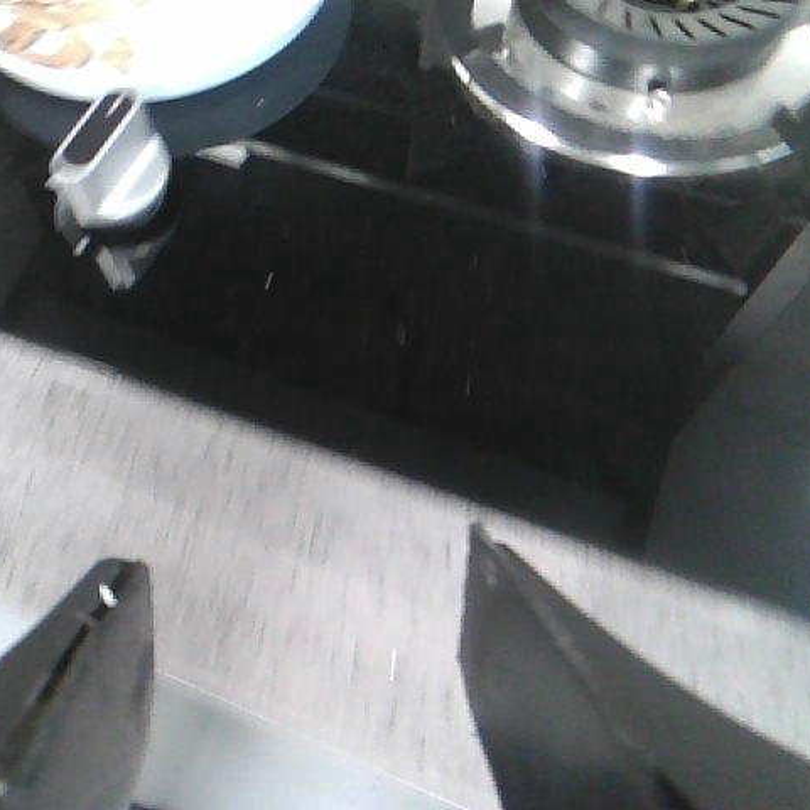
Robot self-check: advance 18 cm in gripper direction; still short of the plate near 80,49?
yes
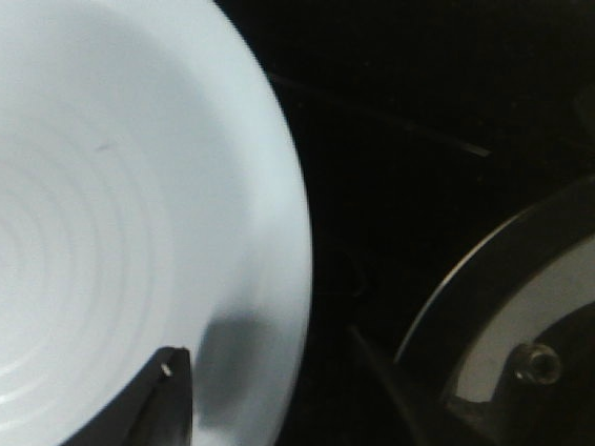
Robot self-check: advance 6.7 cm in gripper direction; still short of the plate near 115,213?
no
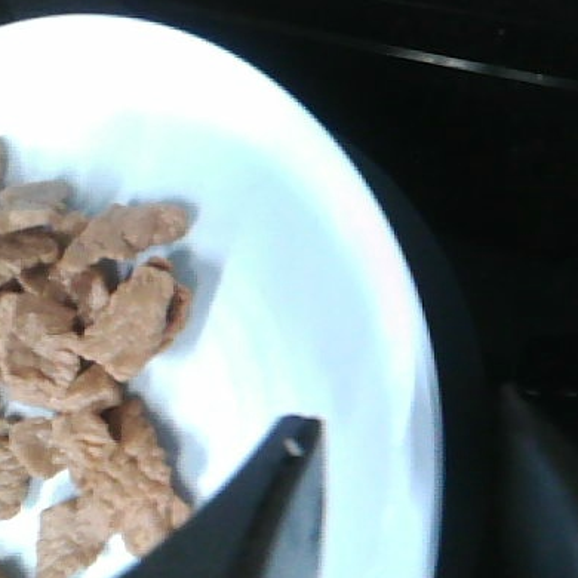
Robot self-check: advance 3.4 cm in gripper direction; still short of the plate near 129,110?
yes
